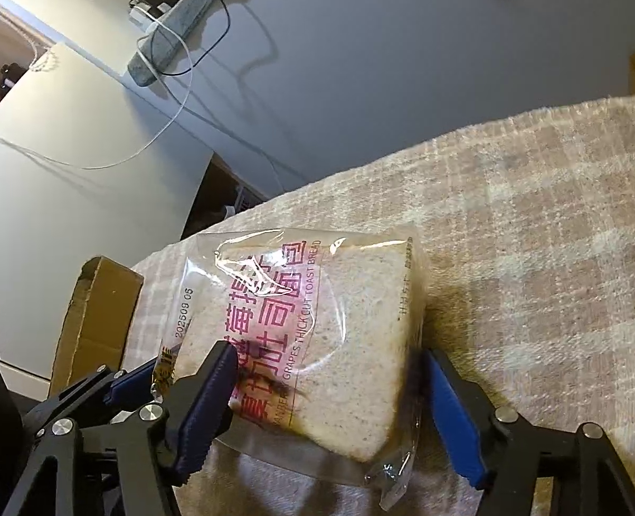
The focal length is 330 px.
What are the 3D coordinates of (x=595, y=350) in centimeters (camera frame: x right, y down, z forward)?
(10.0, 3.3, 8.2)

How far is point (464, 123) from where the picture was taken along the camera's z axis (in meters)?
0.564

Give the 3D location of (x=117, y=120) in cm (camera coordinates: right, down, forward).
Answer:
(-43.0, -29.9, 55.8)

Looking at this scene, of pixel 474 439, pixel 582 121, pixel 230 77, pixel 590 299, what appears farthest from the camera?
pixel 230 77

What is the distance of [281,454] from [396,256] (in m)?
0.087

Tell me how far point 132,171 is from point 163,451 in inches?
26.41

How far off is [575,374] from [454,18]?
0.529m

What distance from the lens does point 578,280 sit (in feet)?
0.315

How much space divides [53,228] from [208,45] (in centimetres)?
43.9

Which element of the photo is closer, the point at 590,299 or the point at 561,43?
the point at 590,299

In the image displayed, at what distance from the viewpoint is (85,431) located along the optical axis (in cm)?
6.1

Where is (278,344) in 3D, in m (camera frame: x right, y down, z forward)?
(-0.014, 0.032, 0.115)

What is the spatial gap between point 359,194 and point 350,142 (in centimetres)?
53.8

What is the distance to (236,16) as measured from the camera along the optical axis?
0.435 metres

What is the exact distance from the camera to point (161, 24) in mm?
439

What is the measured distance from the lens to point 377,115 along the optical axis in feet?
1.970

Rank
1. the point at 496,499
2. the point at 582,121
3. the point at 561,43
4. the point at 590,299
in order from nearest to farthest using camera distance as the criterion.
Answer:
the point at 496,499, the point at 590,299, the point at 582,121, the point at 561,43

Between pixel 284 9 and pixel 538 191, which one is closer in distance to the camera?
pixel 538 191

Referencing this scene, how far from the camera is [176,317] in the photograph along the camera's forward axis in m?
0.136

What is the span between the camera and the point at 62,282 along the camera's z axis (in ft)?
1.445

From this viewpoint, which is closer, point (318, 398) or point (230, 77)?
point (318, 398)

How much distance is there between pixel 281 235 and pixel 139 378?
3.96 inches

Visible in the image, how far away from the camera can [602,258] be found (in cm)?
9.1
